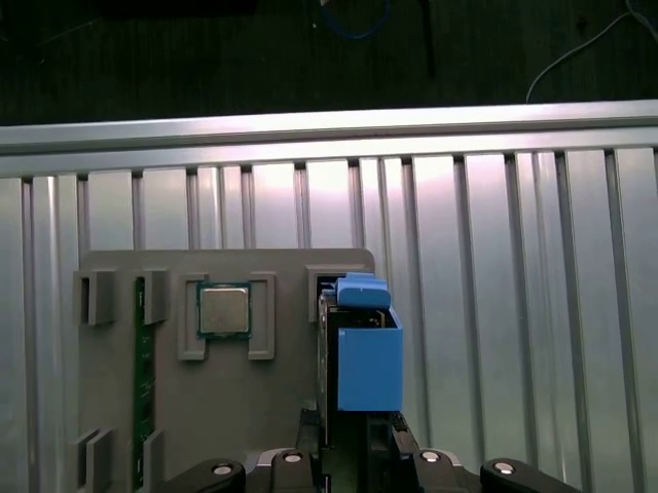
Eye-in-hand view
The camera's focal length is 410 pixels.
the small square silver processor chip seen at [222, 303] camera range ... 26.8 cm
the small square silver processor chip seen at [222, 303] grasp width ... 3.3 cm
